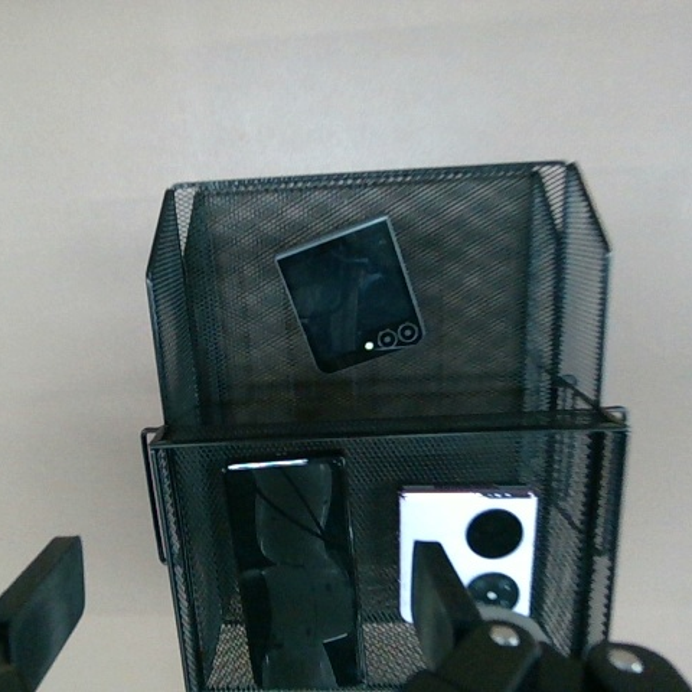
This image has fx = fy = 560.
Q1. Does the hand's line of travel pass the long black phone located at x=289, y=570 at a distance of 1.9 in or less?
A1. nope

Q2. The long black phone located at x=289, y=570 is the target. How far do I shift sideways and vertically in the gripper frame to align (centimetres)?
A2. Aligning the claw with the long black phone located at x=289, y=570 in the tool frame takes 1.2 cm to the right and 8.9 cm down.

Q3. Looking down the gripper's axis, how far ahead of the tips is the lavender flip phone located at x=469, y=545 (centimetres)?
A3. In the gripper's forward direction, the gap from the tips to the lavender flip phone located at x=469, y=545 measures 13.8 cm.

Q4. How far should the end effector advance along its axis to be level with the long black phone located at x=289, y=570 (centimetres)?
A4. In the gripper's forward direction, the gap from the tips to the long black phone located at x=289, y=570 measures 15.5 cm.

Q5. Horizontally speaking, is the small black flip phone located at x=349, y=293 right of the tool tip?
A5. yep

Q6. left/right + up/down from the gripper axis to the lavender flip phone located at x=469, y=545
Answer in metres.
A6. The sideways and vertical offset from the gripper's axis to the lavender flip phone located at x=469, y=545 is 0.112 m to the right and 0.067 m down.

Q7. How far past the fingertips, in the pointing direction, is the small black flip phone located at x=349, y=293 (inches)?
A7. Counting only the direction the gripper points, the small black flip phone located at x=349, y=293 is ahead of the jaw tips by 7.6 in.

